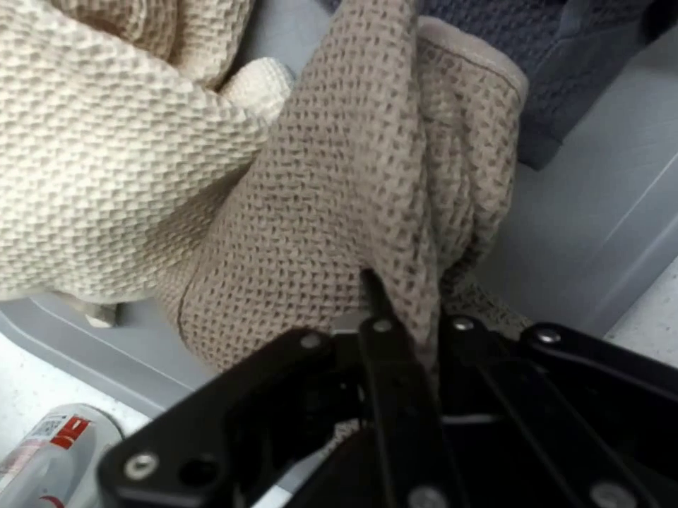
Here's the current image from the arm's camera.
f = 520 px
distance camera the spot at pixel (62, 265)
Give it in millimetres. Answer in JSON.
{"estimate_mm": 187}

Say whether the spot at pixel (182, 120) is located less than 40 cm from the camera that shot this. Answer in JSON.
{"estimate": true}

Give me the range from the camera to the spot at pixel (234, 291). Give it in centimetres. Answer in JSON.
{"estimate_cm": 17.4}

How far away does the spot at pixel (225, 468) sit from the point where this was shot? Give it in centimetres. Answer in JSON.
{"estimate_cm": 8.2}

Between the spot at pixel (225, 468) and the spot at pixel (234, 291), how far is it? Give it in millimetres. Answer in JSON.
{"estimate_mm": 96}

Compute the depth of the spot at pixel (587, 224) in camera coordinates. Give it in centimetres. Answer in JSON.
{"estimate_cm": 23.9}

